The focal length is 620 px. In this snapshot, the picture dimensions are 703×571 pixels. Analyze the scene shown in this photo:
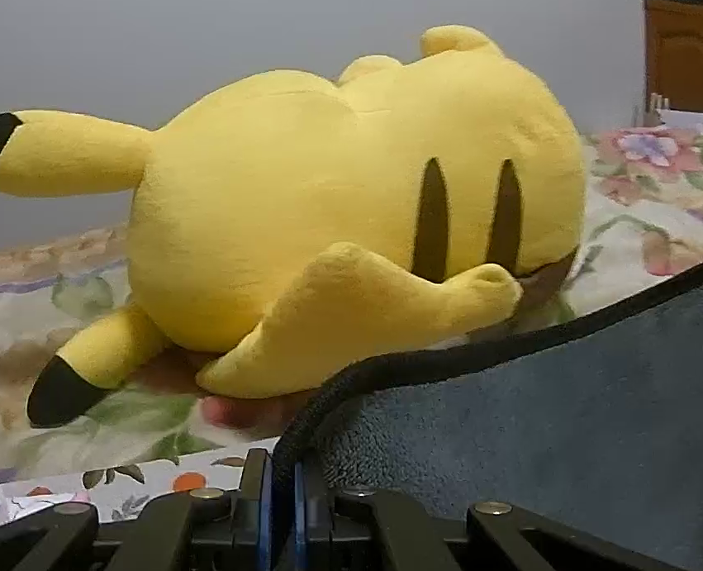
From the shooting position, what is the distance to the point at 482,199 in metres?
0.458

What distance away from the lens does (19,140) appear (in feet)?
1.236

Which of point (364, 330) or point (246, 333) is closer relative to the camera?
point (364, 330)

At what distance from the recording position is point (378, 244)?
0.443 metres

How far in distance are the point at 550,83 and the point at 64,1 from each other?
4.309 feet

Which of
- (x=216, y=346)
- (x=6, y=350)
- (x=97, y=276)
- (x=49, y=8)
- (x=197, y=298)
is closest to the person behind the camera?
(x=197, y=298)

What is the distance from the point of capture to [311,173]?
0.423 m

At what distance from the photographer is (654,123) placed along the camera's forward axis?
1577 millimetres

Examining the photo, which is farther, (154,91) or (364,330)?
(154,91)

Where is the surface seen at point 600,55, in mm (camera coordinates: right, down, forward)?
(757, -691, 1656)

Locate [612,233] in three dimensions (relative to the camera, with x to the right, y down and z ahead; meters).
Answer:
(0.304, -0.063, 0.670)

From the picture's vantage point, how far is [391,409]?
0.549 feet

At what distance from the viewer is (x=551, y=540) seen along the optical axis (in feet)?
0.278

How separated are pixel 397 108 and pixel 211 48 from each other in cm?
106.4

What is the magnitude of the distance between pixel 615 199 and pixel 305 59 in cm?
94.1

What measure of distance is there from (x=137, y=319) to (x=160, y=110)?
105.9 cm

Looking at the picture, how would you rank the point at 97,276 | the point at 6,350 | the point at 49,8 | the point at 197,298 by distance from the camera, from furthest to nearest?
the point at 49,8 → the point at 97,276 → the point at 6,350 → the point at 197,298

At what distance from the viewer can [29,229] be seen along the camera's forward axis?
4.642 feet

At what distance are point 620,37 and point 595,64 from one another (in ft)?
0.432

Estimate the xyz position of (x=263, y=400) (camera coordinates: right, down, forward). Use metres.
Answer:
(-0.064, 0.084, 0.444)

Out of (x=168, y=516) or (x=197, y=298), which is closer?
(x=168, y=516)

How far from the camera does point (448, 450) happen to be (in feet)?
0.569

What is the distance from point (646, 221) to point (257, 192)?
0.513 m
